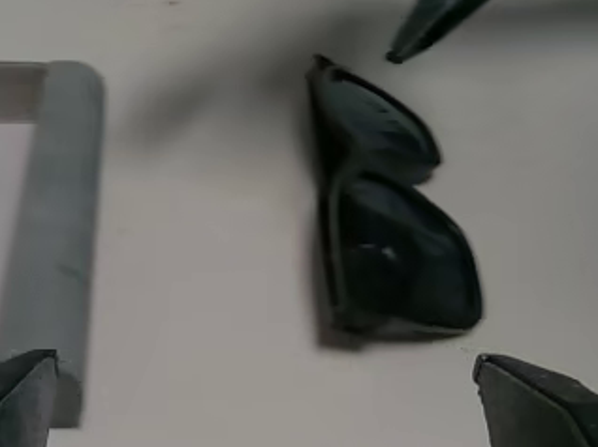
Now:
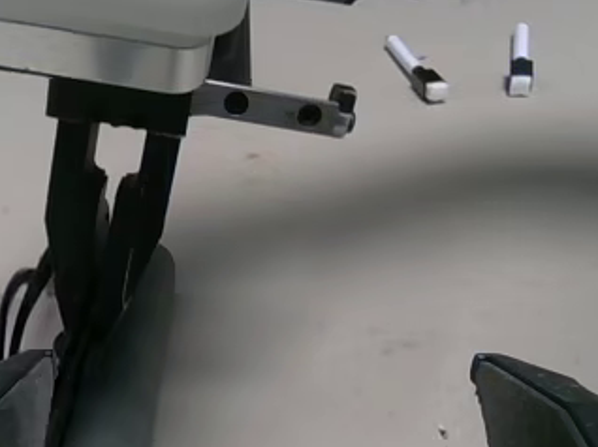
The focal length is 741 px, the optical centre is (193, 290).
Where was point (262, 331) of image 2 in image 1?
[193, 162]
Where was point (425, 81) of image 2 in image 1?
out of view
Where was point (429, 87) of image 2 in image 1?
out of view
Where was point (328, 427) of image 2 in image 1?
[264, 247]
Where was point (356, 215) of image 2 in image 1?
[279, 63]
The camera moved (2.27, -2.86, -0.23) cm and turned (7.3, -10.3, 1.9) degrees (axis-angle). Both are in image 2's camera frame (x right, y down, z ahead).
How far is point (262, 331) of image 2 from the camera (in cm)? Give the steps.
Same point in image 1: (193, 162)
Lens distortion: small
With the camera's turn undone = (193, 162) rotated by (-7.3, 10.3, -1.9) degrees = (324, 254)
Disparity in y = 254 − 331 = -77 px
Pixels from centre = 254 − 290 = -36 px
Depth = (focal length × move down − pixels from centre × move ahead) ÷ disparity = (741 × (-2.86) − (-36) × (-0.23)) ÷ (-77) = (-2119.26 − 8.28) ÷ (-77) = -2127.54 ÷ (-77) = 27.6 cm
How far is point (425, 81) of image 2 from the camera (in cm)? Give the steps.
Same point in image 1: out of view, so can't triangulate
Depth ≈ 42.6 cm
